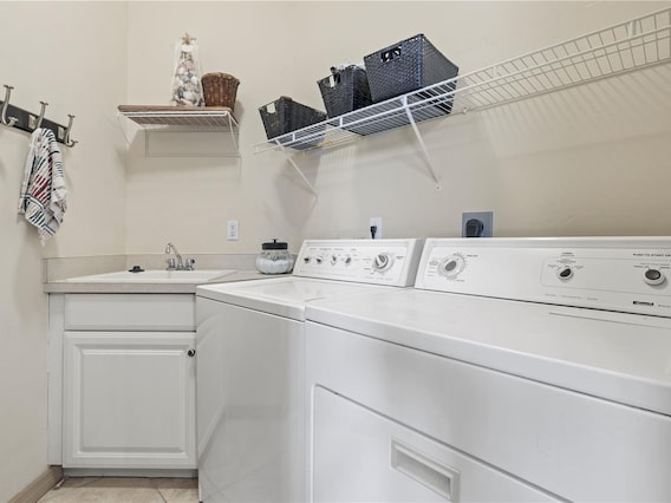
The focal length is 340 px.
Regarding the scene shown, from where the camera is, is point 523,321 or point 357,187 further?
point 357,187

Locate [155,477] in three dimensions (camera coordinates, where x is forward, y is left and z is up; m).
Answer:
(1.59, 0.85, -1.07)

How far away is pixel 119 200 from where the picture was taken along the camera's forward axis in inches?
79.0

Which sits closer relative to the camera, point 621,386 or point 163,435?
point 621,386

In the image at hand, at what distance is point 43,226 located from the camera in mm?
1341

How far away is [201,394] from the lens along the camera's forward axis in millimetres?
1385

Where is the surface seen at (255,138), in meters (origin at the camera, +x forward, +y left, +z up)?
(2.10, 0.49, 0.69)

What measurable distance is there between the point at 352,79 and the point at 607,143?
0.94m

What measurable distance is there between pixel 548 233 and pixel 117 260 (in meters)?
2.16

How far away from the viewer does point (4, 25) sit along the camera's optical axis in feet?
4.05

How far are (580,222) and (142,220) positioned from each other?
220 cm

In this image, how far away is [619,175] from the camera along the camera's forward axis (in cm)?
109

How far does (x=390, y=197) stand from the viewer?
64.9 inches

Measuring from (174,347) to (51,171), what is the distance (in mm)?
884

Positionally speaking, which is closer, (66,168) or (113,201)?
(66,168)

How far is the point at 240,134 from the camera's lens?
82.5 inches

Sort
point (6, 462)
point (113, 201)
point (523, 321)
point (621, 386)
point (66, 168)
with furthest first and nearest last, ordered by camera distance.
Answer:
point (113, 201) > point (66, 168) > point (6, 462) > point (523, 321) > point (621, 386)

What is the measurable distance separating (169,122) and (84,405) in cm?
152

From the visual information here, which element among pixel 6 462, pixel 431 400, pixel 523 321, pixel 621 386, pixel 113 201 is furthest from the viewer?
pixel 113 201

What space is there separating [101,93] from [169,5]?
72cm

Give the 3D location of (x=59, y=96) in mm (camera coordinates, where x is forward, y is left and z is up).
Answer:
(1539, 1280, 720)

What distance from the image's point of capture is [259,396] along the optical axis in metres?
1.04

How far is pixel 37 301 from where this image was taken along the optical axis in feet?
4.59
